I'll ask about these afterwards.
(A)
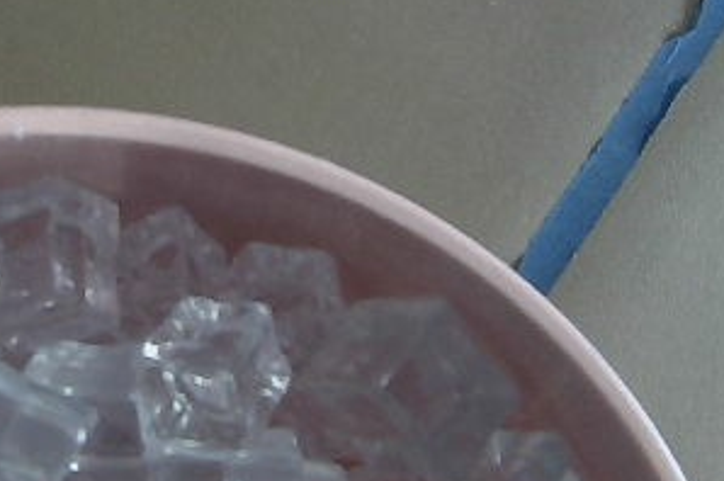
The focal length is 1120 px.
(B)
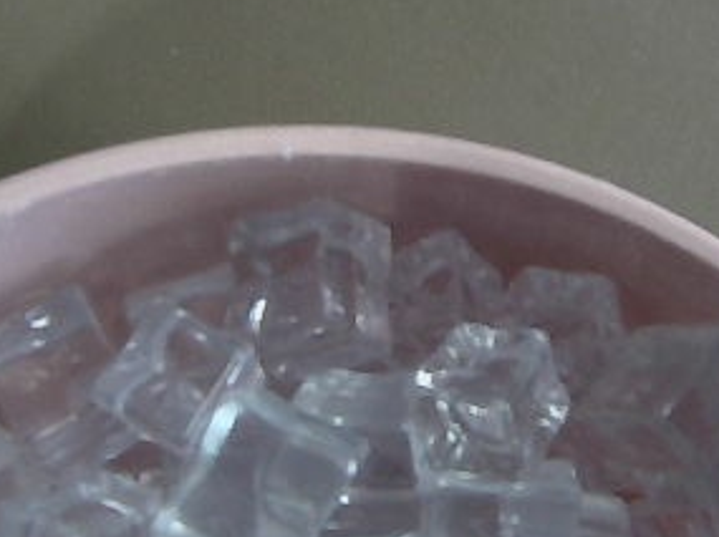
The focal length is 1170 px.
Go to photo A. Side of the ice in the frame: left.
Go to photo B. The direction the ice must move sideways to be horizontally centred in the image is left.
